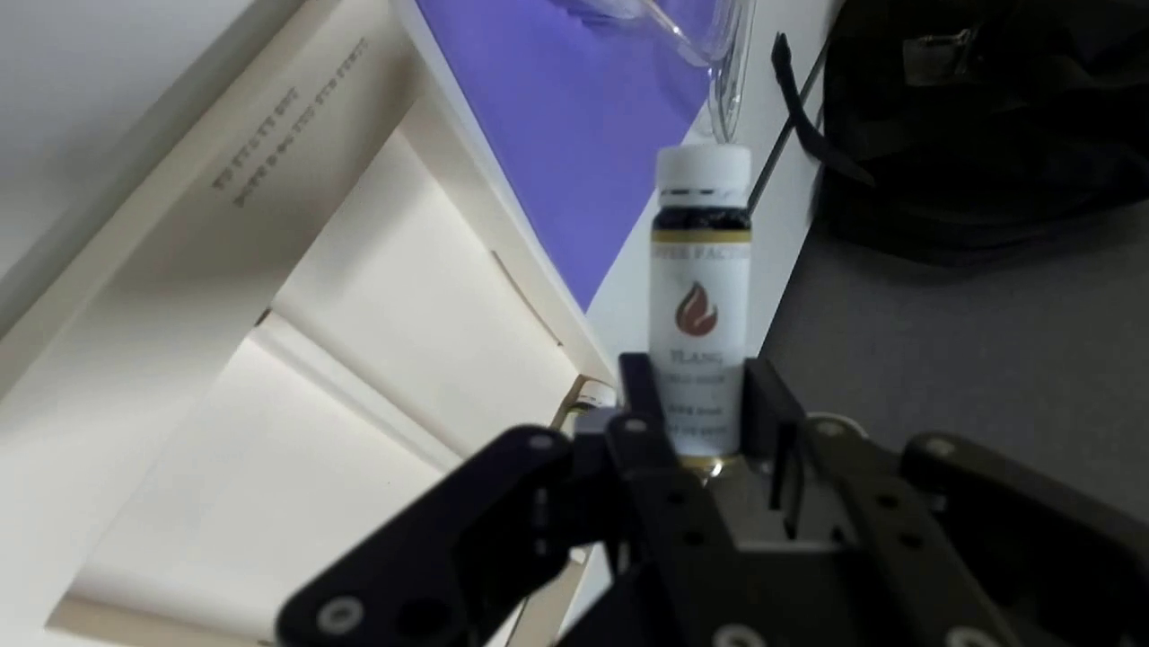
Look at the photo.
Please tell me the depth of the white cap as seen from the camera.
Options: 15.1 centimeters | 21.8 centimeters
15.1 centimeters
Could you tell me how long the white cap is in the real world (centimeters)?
2.2 centimeters
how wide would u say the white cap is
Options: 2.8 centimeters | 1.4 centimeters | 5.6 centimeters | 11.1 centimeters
1.4 centimeters
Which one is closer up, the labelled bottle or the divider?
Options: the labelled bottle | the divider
the labelled bottle
